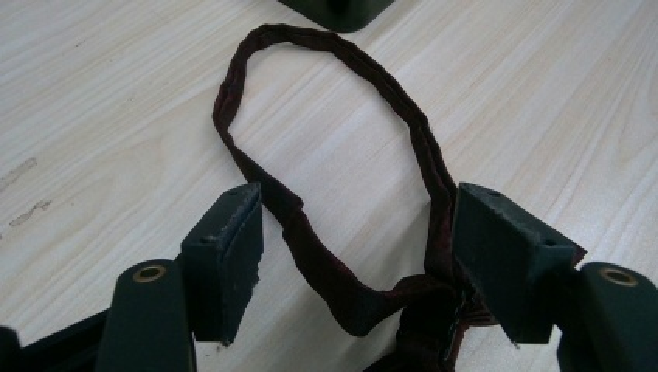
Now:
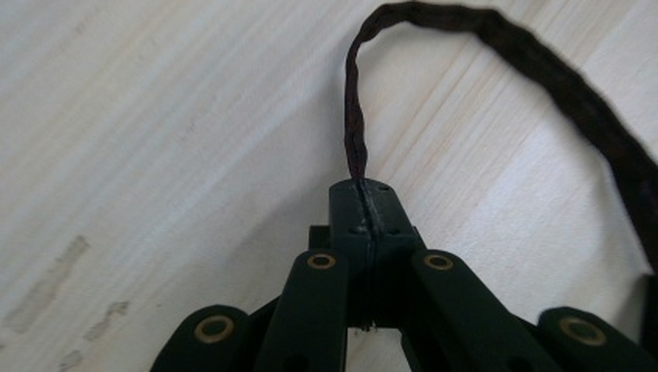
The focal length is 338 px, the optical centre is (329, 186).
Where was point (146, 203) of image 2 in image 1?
[87, 139]
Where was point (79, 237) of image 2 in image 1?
[32, 158]
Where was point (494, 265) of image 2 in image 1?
[322, 189]
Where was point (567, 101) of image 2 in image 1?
[383, 92]
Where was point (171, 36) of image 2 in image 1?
[135, 50]
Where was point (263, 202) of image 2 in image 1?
[166, 142]
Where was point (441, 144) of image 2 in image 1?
[294, 113]
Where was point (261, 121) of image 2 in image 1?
[178, 96]
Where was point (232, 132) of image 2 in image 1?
[157, 101]
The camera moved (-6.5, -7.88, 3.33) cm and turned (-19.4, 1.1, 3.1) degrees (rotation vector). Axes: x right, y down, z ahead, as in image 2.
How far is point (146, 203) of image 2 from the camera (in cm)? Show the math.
Same point in image 1: (87, 139)
Lens distortion: small
Corrected for the turn = (87, 139) rotated by (19.4, -1.1, -3.1) degrees = (44, 26)
Shift in y = 26 - 203 = -177 px
Pixels from centre = 26 - 186 = -160 px
Depth = (focal length · move down - pixels from centre · move ahead) / shift = (338 · (-7.88) - (-160) · 3.33) / (-177) = (-2663.44 - (-532.8)) / (-177) = -2130.64 / (-177) = 12.0 cm
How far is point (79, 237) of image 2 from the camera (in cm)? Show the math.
Same point in image 1: (32, 158)
Lens distortion: small
Corrected for the turn = (32, 158) rotated by (19.4, -1.1, -3.1) degrees = (-10, 52)
Shift in y = 52 - 237 = -185 px
Pixels from centre = 52 - 186 = -134 px
Depth = (focal length · move down - pixels from centre · move ahead) / shift = (338 · (-7.88) - (-134) · 3.33) / (-185) = (-2663.44 - (-446.22)) / (-185) = -2217.22 / (-185) = 12.0 cm
